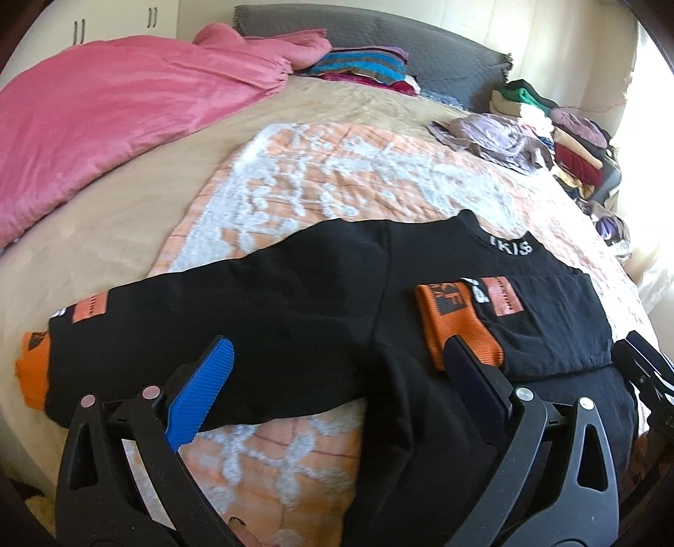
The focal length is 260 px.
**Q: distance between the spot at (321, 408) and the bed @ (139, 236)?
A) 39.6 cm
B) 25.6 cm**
B) 25.6 cm

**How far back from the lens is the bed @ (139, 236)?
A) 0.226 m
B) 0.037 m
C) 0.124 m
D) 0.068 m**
A) 0.226 m

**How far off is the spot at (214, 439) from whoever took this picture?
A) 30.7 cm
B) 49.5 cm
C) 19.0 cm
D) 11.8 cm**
D) 11.8 cm

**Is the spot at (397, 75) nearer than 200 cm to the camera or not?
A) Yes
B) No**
A) Yes

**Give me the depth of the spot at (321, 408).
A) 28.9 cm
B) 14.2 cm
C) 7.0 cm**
B) 14.2 cm

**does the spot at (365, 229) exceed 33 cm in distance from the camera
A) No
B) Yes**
A) No

